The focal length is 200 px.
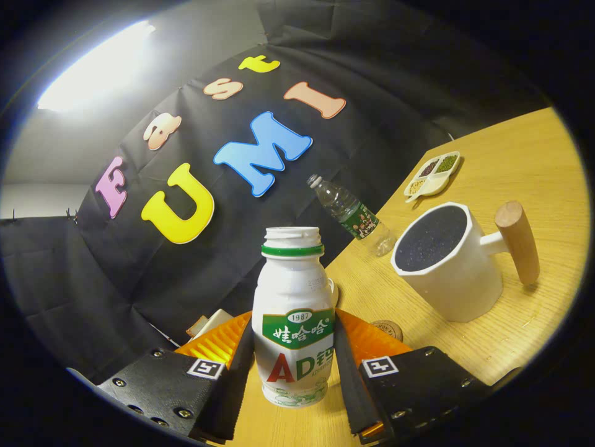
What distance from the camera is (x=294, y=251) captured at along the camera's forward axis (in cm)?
10.8

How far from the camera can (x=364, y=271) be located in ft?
1.22

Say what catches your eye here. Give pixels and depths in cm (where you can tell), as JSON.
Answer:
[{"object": "white cup", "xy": [449, 267], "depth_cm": 9.8}, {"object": "round coaster", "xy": [388, 329]}, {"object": "worktop", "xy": [520, 167]}, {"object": "clear bottle", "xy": [352, 214]}, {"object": "small tray", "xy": [432, 175], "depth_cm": 42.4}, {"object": "white bottle", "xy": [293, 316], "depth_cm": 9.7}]

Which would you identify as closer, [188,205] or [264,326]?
[264,326]

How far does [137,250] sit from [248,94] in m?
1.06

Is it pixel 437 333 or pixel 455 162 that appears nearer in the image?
pixel 437 333

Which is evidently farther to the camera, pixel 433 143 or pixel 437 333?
pixel 433 143

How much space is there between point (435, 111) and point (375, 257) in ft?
3.29

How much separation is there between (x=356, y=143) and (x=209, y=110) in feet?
2.51

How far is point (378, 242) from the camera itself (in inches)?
14.13

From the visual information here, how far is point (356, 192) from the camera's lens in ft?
2.68

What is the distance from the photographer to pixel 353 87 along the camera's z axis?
80.3 cm

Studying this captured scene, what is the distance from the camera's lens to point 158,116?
830 millimetres

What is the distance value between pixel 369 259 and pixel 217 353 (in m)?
0.38

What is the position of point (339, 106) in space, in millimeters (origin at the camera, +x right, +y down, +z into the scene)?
(206, -658, 824)

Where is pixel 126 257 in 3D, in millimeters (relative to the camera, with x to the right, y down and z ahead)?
(-876, 186, 752)

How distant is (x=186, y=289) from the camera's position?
0.76m

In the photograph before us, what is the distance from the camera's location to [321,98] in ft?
2.71
